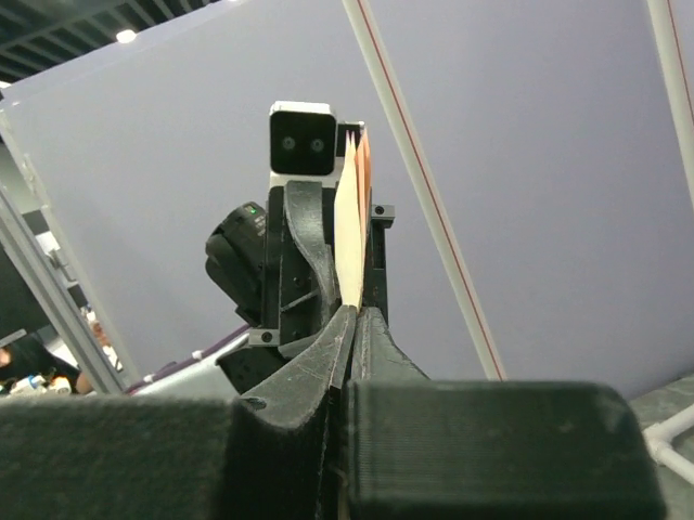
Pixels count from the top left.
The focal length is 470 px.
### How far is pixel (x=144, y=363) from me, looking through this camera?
86.1 centimetres

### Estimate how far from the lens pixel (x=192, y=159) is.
79.4 centimetres

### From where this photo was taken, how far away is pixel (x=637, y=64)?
72.3 centimetres

